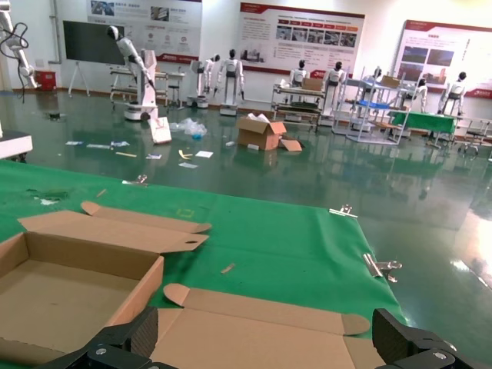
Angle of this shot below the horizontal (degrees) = 21
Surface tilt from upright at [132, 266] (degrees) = 6
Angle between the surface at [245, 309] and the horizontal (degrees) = 3
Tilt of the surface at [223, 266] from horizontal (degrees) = 0
